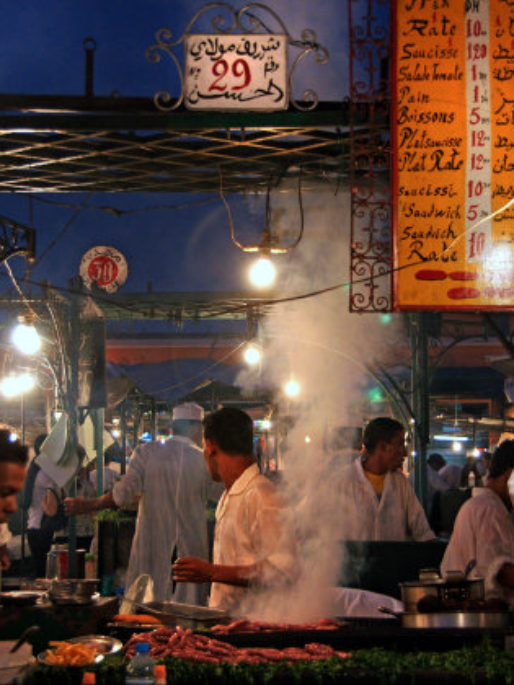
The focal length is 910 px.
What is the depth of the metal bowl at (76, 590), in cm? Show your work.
Edges: (47, 591), (97, 591)
Physical span ≈ 27.8 cm
Apparent span = 97 − 47 = 50 px
Depth = focal length × physical span / apparent span = 910 × 27.8 / 50 = 506.0 cm
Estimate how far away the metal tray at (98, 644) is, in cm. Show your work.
Edges: (72, 638), (121, 649)
Physical span ≈ 25.5 cm
Apparent span = √((121 − 72)² + (649 − 638)²) = 50 px
Depth = focal length × physical span / apparent span = 910 × 25.5 / 50 = 464.1 cm
